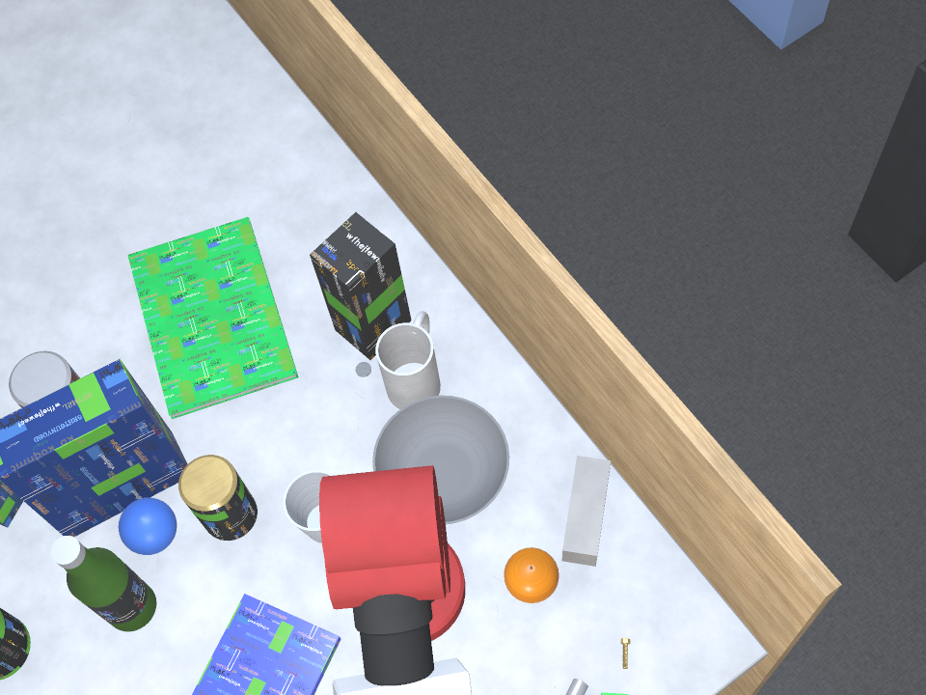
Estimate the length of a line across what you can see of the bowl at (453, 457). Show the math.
True span ≈ 15.5 cm
Edges: (394, 414), (499, 491)
Apparent span = sqrt((499 - 394)^2 + (491 - 414)^2) = 130 px
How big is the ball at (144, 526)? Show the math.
True span ≈ 6.4 cm
Edges: (119, 526), (176, 526)
Apparent span = 176 - 119 = 57 px
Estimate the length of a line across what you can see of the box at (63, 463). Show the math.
True span ≈ 17.3 cm
Edges: (12, 490), (158, 414)
Apparent span = sqrt((158 - 12)^2 + (490 - 414)^2) = 165 px
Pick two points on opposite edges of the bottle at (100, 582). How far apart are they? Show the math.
True span ≈ 5.8 cm
Edges: (83, 602), (121, 560)
Apparent span = sqrt((121 - 83)^2 + (602 - 560)^2) = 57 px
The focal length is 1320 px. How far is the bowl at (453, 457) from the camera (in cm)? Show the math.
Depth = focal length * true span / apparent span = 1320 * 15.5 / 130 = 157.4 cm
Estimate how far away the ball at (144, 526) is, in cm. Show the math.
Depth = focal length * true span / apparent span = 1320 * 6.4 / 57 = 148.2 cm
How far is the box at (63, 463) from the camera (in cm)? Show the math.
Depth = focal length * true span / apparent span = 1320 * 17.3 / 165 = 138.4 cm
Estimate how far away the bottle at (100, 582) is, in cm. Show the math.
Depth = focal length * true span / apparent span = 1320 * 5.8 / 57 = 134.3 cm
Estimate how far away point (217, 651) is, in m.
1.488
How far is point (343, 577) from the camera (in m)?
1.250
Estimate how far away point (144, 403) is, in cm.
143.9
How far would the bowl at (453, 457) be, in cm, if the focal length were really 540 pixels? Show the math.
Depth = focal length * true span / apparent span = 540 * 15.5 / 130 = 64.4 cm
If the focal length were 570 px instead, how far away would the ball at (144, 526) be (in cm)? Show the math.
Depth = focal length * true span / apparent span = 570 * 6.4 / 57 = 64.0 cm
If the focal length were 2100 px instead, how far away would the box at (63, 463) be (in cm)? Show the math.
Depth = focal length * true span / apparent span = 2100 * 17.3 / 165 = 220.2 cm
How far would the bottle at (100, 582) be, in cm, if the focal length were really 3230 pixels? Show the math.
Depth = focal length * true span / apparent span = 3230 * 5.8 / 57 = 328.7 cm
